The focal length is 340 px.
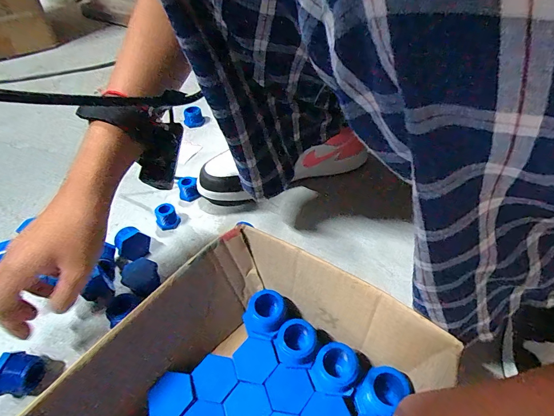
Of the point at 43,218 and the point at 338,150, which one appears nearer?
the point at 43,218

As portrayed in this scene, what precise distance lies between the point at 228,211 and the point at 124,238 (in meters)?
0.14

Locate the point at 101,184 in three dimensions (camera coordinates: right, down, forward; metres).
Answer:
(-0.151, -0.020, 0.292)

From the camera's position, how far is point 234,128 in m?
0.29

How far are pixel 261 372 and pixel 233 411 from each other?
35 millimetres

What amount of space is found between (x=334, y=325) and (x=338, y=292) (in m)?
0.04

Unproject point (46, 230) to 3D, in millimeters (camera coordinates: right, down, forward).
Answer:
(-190, 19, 279)

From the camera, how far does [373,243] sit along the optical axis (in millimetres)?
419

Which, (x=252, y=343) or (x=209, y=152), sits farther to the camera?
(x=209, y=152)

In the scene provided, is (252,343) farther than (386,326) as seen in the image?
Yes

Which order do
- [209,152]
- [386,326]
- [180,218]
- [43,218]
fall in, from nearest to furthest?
1. [386,326]
2. [43,218]
3. [180,218]
4. [209,152]

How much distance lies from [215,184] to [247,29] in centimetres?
27.0

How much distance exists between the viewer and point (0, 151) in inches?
24.20

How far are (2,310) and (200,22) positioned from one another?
0.914 feet

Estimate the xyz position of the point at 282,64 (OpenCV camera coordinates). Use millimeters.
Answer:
(4, -105, 249)

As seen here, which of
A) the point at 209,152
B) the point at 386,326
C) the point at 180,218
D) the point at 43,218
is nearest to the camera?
the point at 386,326

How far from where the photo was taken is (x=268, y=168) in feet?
1.13

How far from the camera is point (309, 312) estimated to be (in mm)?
307

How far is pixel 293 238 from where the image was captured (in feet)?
1.42

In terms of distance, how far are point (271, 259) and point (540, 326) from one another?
233mm

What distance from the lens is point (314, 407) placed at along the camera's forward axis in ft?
0.86

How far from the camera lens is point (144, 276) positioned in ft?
1.24

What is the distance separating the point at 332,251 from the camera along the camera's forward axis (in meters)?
0.41
